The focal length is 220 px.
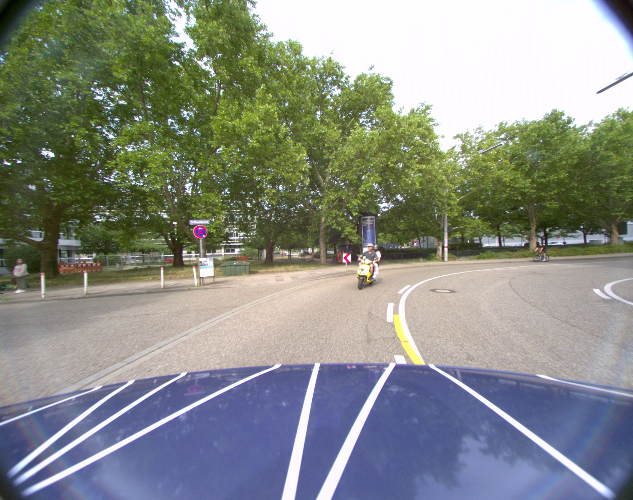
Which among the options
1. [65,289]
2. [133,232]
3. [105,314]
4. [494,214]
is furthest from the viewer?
[494,214]

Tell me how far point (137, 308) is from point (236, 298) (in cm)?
294

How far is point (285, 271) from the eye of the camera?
1502 centimetres

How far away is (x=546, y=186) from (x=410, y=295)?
23755 millimetres

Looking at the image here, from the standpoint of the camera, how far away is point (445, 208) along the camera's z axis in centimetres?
1818

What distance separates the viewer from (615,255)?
2353cm

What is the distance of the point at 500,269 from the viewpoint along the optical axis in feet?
48.4

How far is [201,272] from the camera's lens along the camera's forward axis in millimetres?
15733

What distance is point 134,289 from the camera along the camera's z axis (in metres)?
10.4

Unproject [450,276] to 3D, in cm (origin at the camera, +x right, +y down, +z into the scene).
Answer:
(712, 127, 1195)

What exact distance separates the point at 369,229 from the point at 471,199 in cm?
2045

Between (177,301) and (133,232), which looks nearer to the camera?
(177,301)

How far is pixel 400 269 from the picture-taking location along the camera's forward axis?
15895 mm

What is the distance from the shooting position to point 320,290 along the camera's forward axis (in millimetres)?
8790

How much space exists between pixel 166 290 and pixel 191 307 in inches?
159

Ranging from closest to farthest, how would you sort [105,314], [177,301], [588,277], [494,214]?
[105,314] < [177,301] < [588,277] < [494,214]

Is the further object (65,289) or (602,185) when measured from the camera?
(602,185)

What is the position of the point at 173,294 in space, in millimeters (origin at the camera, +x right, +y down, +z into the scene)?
(-5849, 1692, 8982)

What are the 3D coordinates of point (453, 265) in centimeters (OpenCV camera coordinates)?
(1116, 104, 1822)

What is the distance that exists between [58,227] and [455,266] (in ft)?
97.7

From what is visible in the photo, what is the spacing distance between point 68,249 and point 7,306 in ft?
125

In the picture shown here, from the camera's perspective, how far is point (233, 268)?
1339cm

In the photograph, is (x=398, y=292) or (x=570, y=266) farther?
(x=570, y=266)
